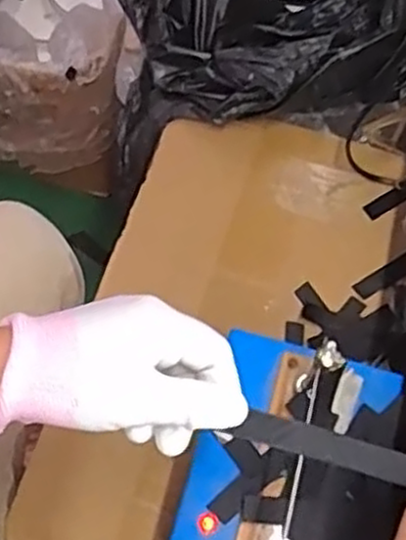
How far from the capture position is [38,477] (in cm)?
58.8

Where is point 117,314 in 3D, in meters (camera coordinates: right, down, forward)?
(-0.041, 0.021, 0.363)

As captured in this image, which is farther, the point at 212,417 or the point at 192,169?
the point at 192,169

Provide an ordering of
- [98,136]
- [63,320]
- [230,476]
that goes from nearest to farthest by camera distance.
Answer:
1. [63,320]
2. [230,476]
3. [98,136]

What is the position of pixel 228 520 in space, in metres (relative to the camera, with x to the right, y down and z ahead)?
(0.015, 0.149, 0.452)

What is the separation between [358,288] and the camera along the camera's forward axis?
25.03 inches

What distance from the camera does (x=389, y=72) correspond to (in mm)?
660

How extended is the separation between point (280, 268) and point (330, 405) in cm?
19.8

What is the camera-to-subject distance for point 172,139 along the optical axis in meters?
0.69

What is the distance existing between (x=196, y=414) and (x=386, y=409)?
0.538 feet

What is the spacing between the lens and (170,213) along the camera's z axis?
2.172 feet

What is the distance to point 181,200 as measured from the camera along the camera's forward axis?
668mm

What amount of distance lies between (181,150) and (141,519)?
0.32 metres

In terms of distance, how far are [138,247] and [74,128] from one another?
39.2 cm

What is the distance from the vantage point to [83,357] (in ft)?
1.14

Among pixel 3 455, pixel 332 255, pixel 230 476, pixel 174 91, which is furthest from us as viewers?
pixel 174 91

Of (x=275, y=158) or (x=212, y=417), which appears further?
(x=275, y=158)

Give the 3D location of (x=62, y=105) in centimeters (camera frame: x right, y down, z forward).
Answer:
(-17.9, -20.9, 94.0)

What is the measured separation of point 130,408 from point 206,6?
1.636ft

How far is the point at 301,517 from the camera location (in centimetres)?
44.8

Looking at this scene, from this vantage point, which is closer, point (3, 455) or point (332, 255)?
point (3, 455)

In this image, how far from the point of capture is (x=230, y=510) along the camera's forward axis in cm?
45.3

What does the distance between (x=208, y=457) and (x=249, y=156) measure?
1.005 feet
